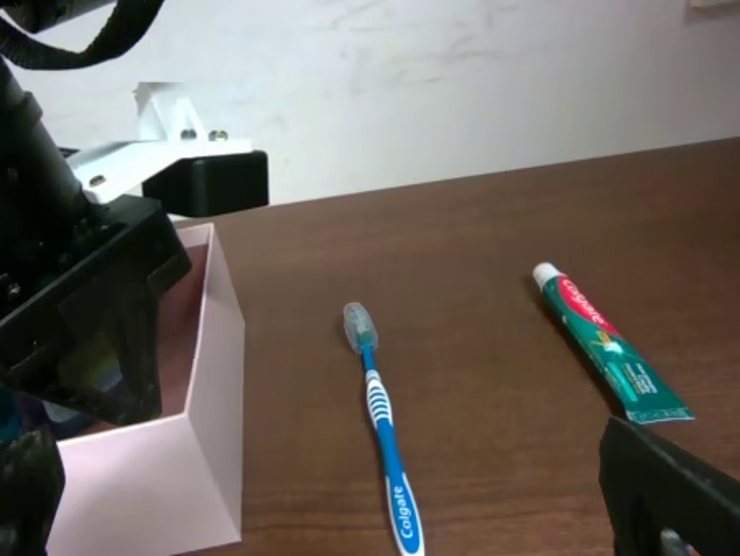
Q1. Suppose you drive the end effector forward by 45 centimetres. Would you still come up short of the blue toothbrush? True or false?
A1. False.

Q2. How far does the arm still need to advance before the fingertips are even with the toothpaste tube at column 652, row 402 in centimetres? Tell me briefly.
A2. Approx. 15 centimetres.

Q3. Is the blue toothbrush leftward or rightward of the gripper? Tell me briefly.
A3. Right, I think.

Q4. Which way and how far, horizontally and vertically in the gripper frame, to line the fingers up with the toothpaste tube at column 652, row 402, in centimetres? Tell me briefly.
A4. Go 18 centimetres right and 12 centimetres down.

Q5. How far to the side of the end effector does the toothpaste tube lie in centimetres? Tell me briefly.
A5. Maybe 18 centimetres right.

